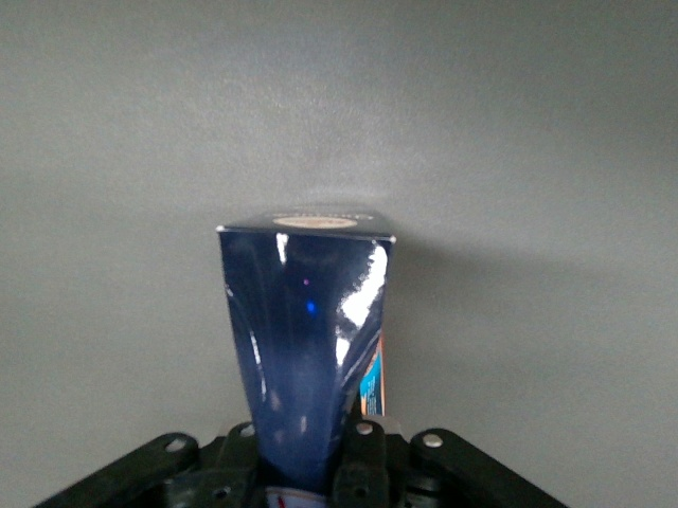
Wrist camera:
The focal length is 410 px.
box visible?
Yes

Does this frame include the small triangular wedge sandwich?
No

